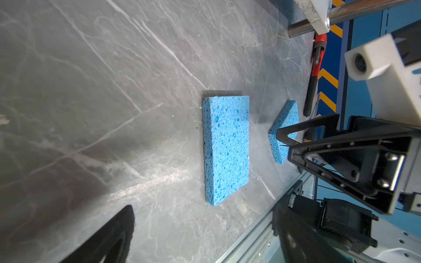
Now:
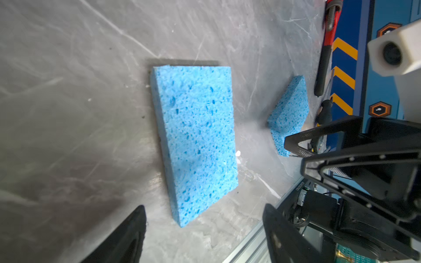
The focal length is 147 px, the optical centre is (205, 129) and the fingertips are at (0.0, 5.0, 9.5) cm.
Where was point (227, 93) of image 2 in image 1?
[246, 114]
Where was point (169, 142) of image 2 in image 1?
[213, 145]
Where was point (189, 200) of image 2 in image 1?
[220, 187]
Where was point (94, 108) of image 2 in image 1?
[174, 121]
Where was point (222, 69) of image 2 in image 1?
[244, 97]
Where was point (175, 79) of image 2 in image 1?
[219, 104]
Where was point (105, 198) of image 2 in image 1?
[173, 179]
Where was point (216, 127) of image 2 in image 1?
[238, 137]
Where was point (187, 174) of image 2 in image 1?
[220, 168]
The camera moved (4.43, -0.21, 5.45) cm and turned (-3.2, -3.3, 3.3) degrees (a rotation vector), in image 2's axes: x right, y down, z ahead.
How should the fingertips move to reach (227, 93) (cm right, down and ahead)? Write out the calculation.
Match in image 1: (246, 114)
Lens distortion: small
Corrected for the turn = (246, 114) rotated by (3.2, 3.3, -3.3) degrees = (254, 103)
Parallax in x = 254 - 227 = 27 px
Pixels from centre = 254 - 205 = 49 px
Depth = (focal length × move right - pixels from centre × move ahead) / parallax = (147 × 4.43 - 49 × 5.45) / 27 = (651.21 - 267.05) / 27 = 384.16 / 27 = 14.2 cm
Right of the camera ≈ 2.0 cm
Down from the camera ≈ -3.2 cm
Offset = (right, down, depth) - fingertips = (2.0, -3.2, 14.2) - (0.0, 5.0, 9.5) = (2.0, -8.2, 4.7) cm
Is that point where the fingertips would close? no
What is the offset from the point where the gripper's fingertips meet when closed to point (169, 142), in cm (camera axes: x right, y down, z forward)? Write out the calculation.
Match in image 1: (213, 145)
Lens distortion: small
Corrected for the turn = (213, 145) rotated by (3.2, 3.3, -3.3) degrees = (222, 136)
Parallax in x = 222 - 169 = 53 px
Pixels from centre = 222 - 205 = 17 px
Depth = (focal length × move right - pixels from centre × move ahead) / parallax = (147 × 4.43 - 17 × 5.45) / 53 = (651.21 - 92.65) / 53 = 558.56 / 53 = 10.5 cm
Right of the camera = (x - centre x) × depth / focal length = (169 - 205) × 10.5 / 147 = -2.6 cm
Down from the camera = (y - centre y) × depth / focal length = (142 - 129) × 10.5 / 147 = 0.9 cm
Offset = (right, down, depth) - fingertips = (-2.6, 0.9, 10.5) - (0.0, 5.0, 9.5) = (-2.6, -4.1, 1.0) cm
Is that point where the fingertips would close? no
